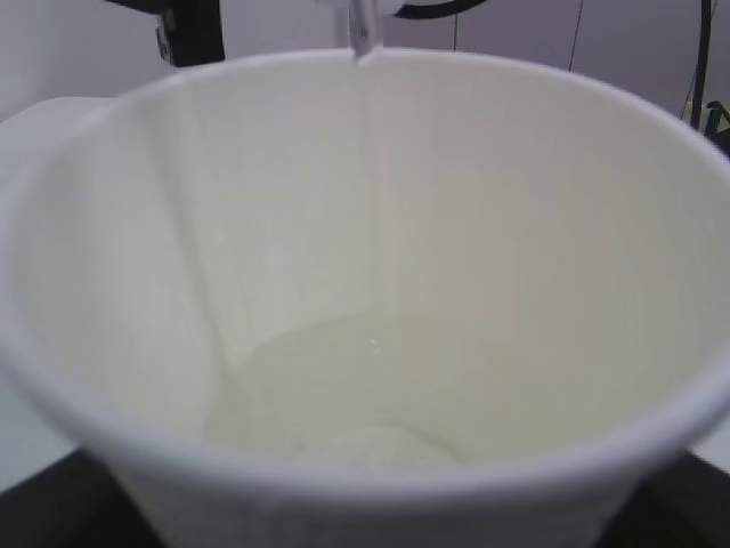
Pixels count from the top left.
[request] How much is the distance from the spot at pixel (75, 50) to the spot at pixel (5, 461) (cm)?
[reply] Around 51.0 cm
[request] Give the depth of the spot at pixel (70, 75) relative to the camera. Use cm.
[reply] Around 61.6 cm
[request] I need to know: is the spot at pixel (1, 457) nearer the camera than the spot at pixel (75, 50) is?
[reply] Yes
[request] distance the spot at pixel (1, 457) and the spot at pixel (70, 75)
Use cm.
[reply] Around 50.4 cm
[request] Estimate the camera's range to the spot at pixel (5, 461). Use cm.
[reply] Around 23.2 cm
